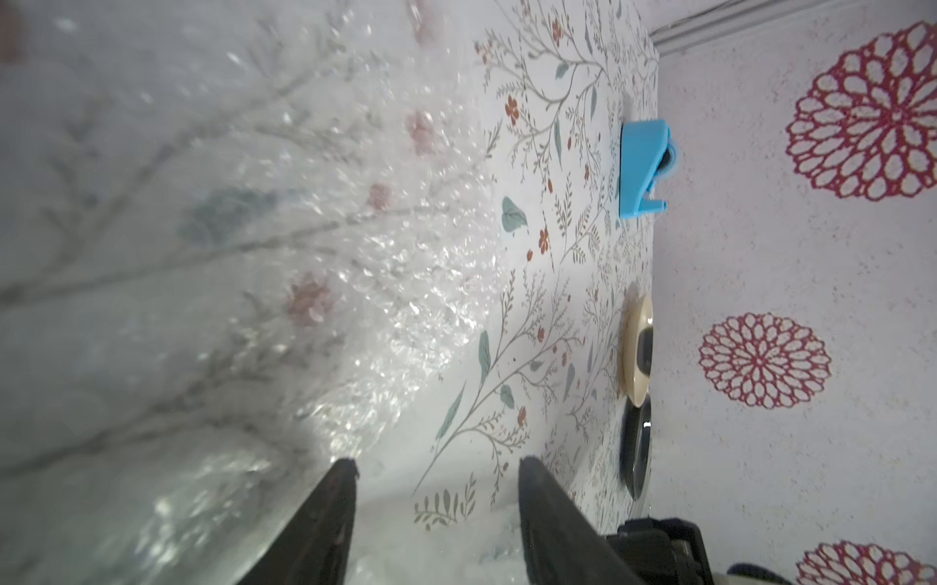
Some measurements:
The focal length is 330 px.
offset from gripper axis to the blue tape dispenser @ 641,166	Right 21 centimeters; up 4 centimeters
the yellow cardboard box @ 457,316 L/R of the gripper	Not in the image
